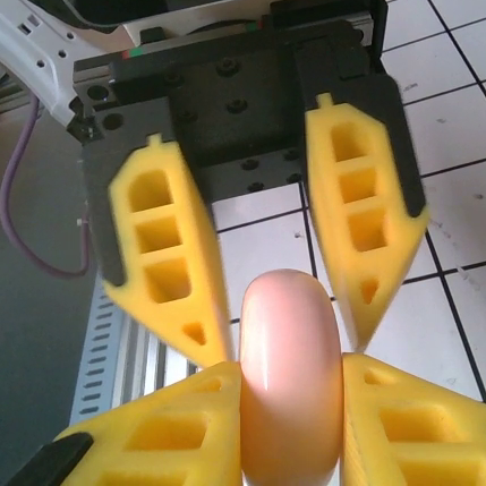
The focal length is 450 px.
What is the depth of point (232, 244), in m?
0.43
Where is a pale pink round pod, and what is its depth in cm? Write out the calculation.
Pixel: (292, 392)
Edge pixels: (244, 377), (341, 377)
Size in pixels = 341 - 244 = 97 px
Physical size ≈ 1.7 cm
Distance from the camera = focal length · physical size / size in pixels = 450 · 1.7 / 97 = 7.9 cm
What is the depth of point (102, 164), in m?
0.11
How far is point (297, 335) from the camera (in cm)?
8.1
